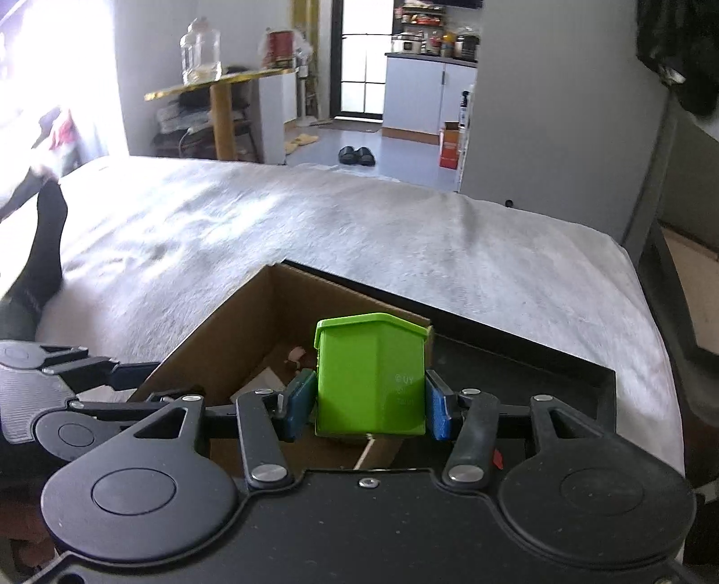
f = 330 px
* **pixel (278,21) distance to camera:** 155.3 centimeters
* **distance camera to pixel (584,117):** 111.5 centimeters
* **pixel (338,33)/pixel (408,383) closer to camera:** Pixel (408,383)
